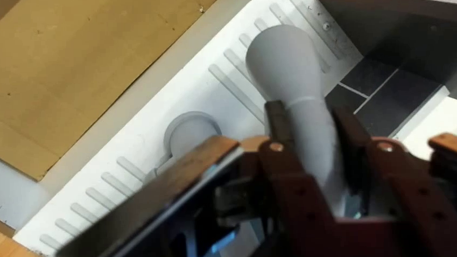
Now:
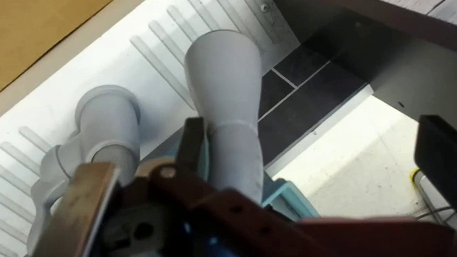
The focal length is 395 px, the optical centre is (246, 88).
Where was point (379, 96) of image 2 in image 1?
[456, 96]
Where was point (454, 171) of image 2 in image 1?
on the gripper
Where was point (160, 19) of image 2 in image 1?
[234, 47]
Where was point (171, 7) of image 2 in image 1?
[242, 35]
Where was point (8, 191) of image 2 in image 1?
hidden
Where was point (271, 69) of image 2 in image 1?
[337, 83]
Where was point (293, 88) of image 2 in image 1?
[365, 98]
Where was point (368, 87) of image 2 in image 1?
[444, 88]
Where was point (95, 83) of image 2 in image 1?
[179, 111]
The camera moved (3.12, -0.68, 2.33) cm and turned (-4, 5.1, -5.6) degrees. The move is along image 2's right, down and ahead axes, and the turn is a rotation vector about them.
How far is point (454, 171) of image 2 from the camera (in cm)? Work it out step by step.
In image 1: it moves with the camera, so can't triangulate
Estimated depth ≈ 13.5 cm
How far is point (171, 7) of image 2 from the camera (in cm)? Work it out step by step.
In image 1: (242, 35)
Lens distortion: small
Corrected for the turn = (242, 35) rotated by (4, -5.1, 5.6) degrees = (213, 4)
Shift in x = 213 - 171 = 42 px
Pixels from centre = 213 - 246 = -33 px
Depth = (focal length · move right - pixels from centre · move ahead) / shift = (395 · 3.12 - (-33) · 2.33) / 42 = (1232.4 - (-76.89)) / 42 = 1309.29 / 42 = 31.2 cm
